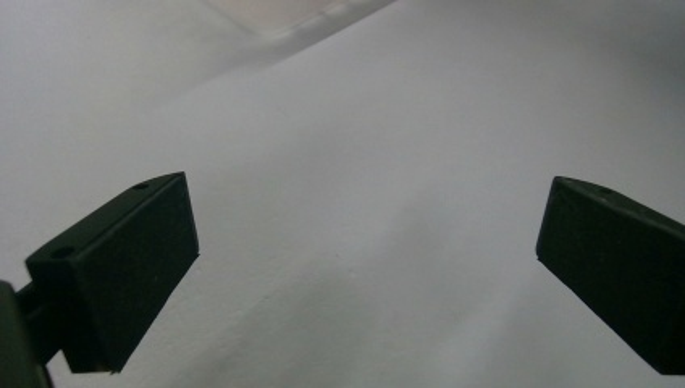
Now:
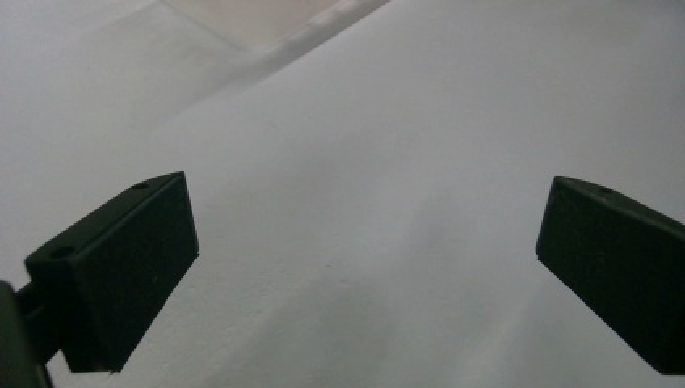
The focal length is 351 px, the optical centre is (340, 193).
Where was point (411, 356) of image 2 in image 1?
[413, 346]
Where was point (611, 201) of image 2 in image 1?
on the gripper
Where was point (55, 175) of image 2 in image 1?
[55, 146]
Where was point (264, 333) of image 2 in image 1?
[270, 318]
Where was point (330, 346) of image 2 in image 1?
[335, 333]
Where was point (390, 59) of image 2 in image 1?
[400, 55]
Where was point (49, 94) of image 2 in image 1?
[47, 61]
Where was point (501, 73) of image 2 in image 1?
[507, 79]
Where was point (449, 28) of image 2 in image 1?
[459, 30]
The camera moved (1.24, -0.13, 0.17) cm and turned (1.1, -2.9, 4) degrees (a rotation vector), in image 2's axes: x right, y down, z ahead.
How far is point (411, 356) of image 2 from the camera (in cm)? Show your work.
Match in image 1: (413, 346)
Lens distortion: small
Corrected for the turn = (413, 346) rotated by (-1.1, 2.9, -4) degrees = (443, 350)
Disparity in x = 443 − 411 = 32 px
Pixels from centre = 443 − 340 = 103 px
Depth = (focal length × move right − pixels from centre × move ahead) / disparity = (351 × 1.24 − 103 × 0.17) / 32 = (435.24 − 17.51) / 32 = 417.73 / 32 = 13.1 cm
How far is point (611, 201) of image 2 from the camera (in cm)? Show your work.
Match in image 1: it moves with the camera, so can't triangulate
Depth by eye ≈ 6.6 cm
